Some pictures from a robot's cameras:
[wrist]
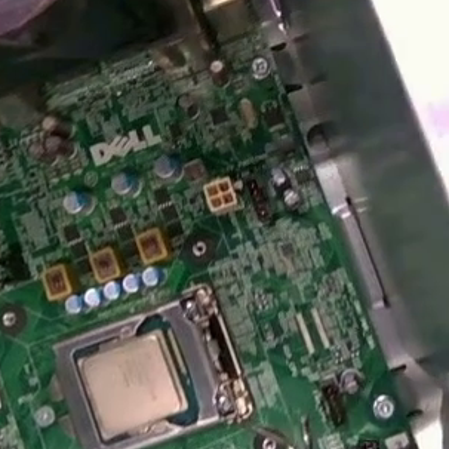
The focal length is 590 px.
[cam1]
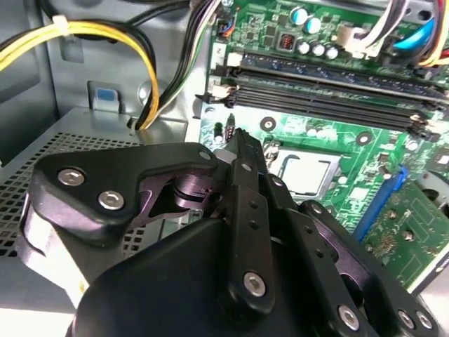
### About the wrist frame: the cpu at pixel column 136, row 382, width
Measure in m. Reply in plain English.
That'd be about 0.033 m.

